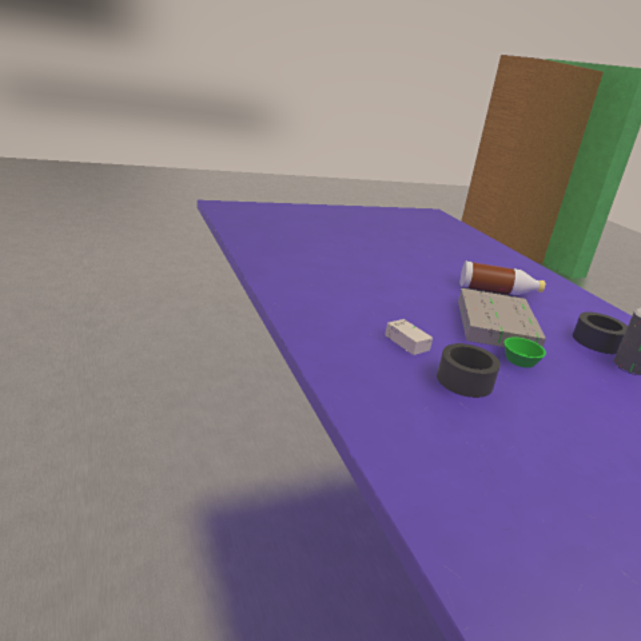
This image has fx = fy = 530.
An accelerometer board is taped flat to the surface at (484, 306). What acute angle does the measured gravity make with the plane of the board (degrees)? 90
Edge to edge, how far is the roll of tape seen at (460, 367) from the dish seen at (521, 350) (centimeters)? 7.8
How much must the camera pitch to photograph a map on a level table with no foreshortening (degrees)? 64
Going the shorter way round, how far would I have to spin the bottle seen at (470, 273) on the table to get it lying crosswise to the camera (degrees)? 7
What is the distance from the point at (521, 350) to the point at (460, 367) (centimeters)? 24.2
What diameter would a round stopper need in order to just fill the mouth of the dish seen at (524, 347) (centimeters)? 7.2
